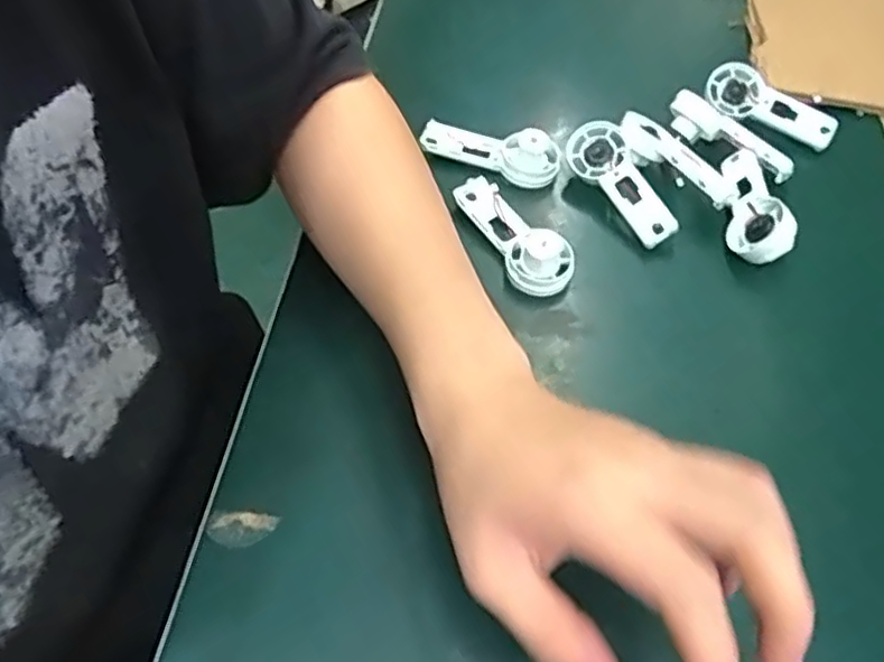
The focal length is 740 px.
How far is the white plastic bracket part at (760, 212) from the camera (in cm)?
47.3
